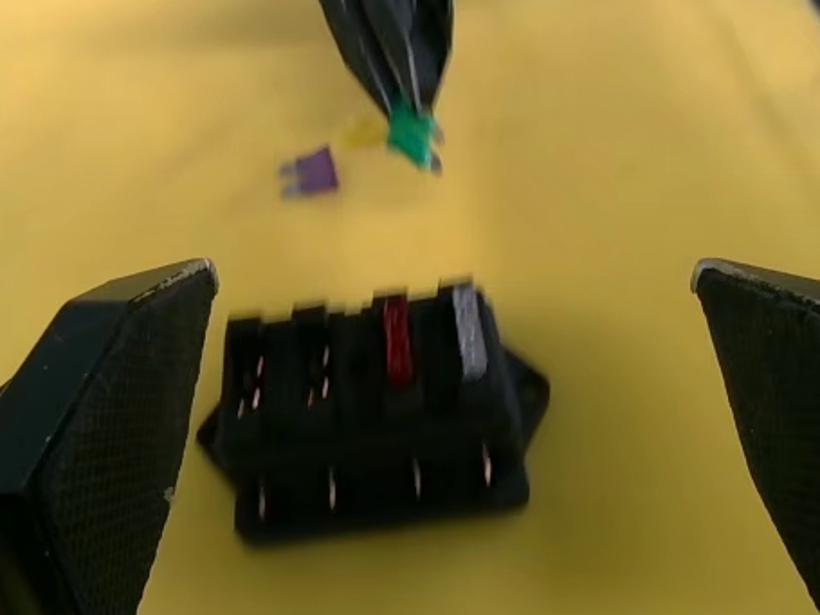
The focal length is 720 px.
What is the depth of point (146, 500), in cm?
7.6
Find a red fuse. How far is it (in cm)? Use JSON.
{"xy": [393, 334], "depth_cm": 14.8}
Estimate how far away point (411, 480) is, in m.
0.150
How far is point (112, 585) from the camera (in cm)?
6.8
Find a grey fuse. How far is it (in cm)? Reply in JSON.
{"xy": [469, 330], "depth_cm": 14.7}
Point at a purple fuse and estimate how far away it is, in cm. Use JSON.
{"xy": [312, 174], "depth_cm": 23.1}
